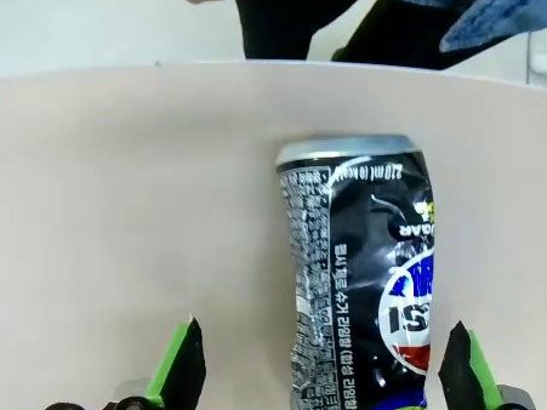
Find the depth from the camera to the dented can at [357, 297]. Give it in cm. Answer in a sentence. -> The distance from the camera to the dented can at [357, 297] comes out to 13.2 cm.
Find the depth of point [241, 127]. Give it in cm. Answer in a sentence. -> The distance from the camera to point [241, 127] comes out to 17.4 cm.
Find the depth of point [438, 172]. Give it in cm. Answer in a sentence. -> The distance from the camera to point [438, 172] comes out to 17.8 cm.
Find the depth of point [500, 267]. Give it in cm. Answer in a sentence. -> The distance from the camera to point [500, 267] comes out to 17.9 cm.
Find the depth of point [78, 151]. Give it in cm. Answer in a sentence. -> The distance from the camera to point [78, 151] comes out to 17.0 cm.
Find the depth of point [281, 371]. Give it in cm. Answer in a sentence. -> The distance from the camera to point [281, 371] comes out to 17.4 cm.
